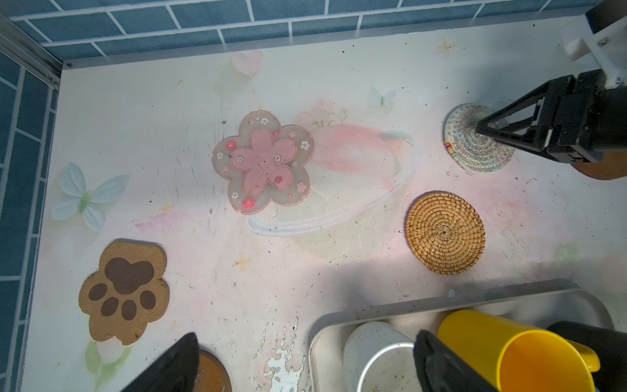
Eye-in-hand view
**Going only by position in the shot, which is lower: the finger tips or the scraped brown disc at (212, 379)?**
the scraped brown disc at (212, 379)

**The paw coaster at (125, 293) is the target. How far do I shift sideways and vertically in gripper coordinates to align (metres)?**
0.244 metres left, 0.140 metres down

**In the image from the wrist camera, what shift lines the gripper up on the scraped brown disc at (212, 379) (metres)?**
0.115 metres left, 0.207 metres down

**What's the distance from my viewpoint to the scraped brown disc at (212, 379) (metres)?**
0.267 metres

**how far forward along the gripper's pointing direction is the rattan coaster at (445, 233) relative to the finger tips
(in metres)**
0.195 metres

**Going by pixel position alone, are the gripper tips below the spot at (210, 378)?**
no

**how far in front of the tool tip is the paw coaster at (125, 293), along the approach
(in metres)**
0.152 metres

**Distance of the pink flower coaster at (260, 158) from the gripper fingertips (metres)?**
0.274 metres

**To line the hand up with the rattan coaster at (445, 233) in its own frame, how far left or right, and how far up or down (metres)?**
0.192 metres right, 0.080 metres down

